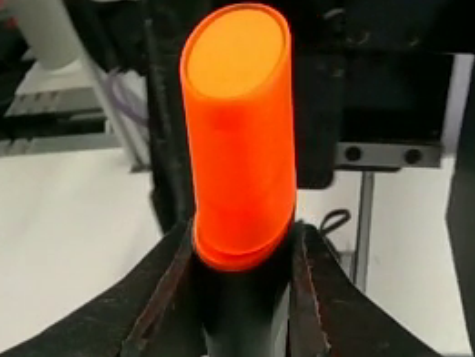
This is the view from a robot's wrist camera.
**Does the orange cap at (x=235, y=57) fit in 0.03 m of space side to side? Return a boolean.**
True

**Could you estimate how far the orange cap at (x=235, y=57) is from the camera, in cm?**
The orange cap at (x=235, y=57) sits about 10.2 cm away.

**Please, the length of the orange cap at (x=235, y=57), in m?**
I'd say 0.043 m.

